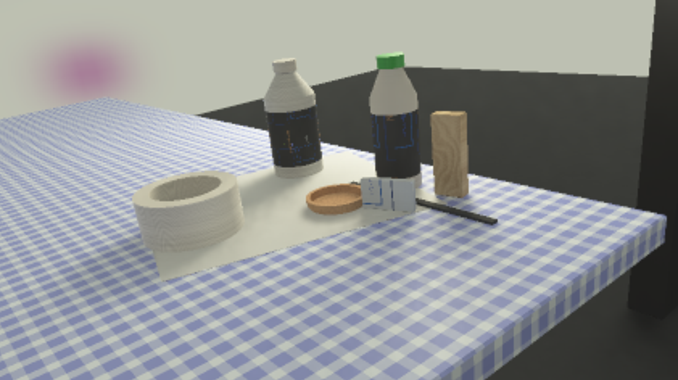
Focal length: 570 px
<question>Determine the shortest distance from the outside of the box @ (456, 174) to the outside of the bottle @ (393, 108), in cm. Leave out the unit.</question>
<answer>2.8</answer>
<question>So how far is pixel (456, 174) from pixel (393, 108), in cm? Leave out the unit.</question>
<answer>9.7</answer>
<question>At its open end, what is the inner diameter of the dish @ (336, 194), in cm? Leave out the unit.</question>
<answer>5.9</answer>
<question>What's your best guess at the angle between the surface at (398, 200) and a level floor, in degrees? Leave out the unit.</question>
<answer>90</answer>
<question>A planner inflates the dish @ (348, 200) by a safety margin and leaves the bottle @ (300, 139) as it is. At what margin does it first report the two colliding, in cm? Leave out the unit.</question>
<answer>8.2</answer>
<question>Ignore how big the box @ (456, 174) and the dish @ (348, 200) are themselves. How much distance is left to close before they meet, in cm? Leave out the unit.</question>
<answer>7.3</answer>
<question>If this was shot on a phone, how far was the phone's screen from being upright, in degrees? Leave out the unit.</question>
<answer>20</answer>
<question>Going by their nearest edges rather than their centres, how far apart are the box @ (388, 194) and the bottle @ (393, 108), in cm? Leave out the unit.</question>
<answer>4.5</answer>
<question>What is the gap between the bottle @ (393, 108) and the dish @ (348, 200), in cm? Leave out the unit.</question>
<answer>2.5</answer>
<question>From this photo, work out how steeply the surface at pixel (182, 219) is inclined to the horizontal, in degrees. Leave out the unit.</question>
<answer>90</answer>
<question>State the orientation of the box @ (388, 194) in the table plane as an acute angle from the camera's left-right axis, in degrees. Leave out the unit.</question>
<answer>26</answer>
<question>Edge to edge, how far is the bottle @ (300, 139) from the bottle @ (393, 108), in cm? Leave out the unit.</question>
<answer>9.8</answer>
